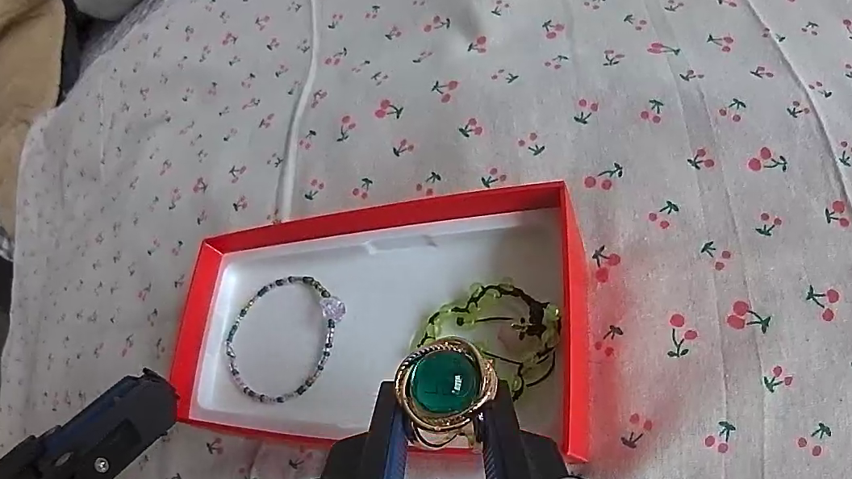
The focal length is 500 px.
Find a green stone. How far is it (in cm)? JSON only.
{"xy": [445, 379], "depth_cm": 11.0}
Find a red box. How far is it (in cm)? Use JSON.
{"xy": [428, 218], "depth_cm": 19.6}
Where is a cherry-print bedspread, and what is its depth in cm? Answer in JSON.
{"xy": [808, 81], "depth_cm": 18.9}
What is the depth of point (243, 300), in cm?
23.0
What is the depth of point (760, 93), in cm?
19.7
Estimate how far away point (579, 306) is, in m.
0.171
